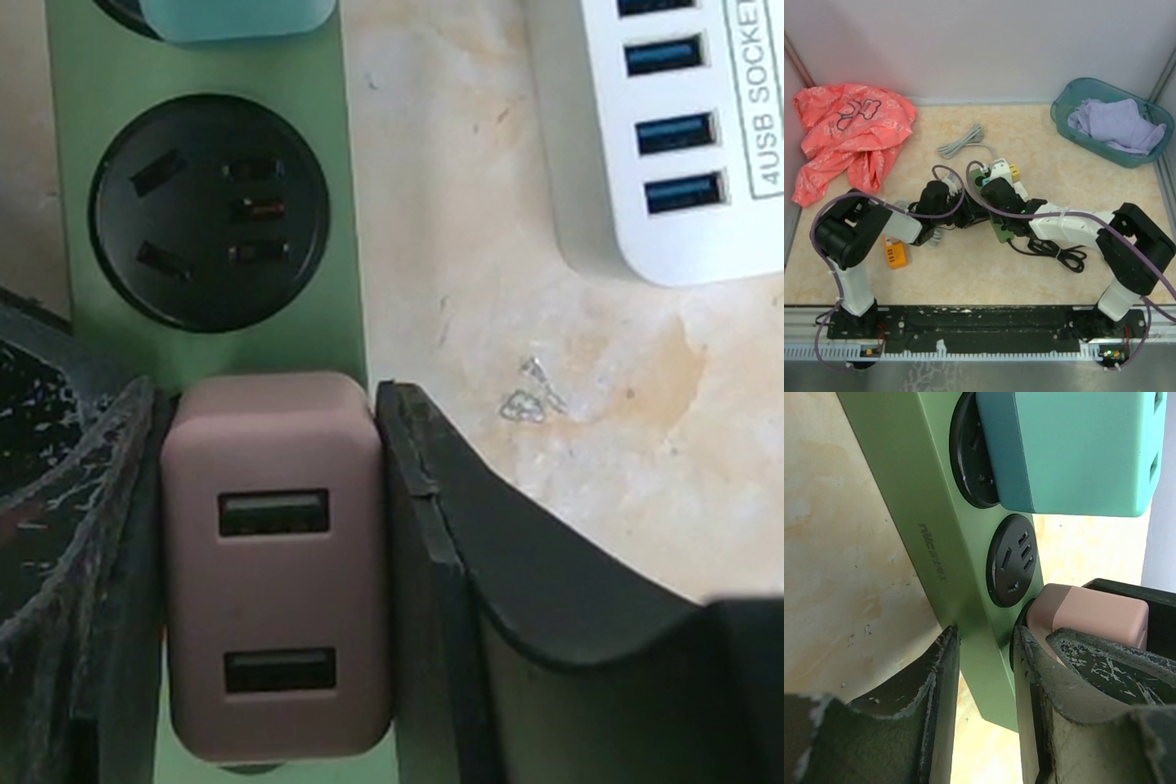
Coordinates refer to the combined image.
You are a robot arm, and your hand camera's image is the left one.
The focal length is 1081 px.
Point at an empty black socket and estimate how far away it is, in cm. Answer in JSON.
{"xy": [215, 217], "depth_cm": 16.4}
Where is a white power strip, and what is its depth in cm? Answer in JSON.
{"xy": [730, 73], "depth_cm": 16.8}
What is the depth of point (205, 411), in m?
0.126
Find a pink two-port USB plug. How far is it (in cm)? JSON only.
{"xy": [272, 596], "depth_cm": 12.1}
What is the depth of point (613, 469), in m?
0.200
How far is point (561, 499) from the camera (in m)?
0.200
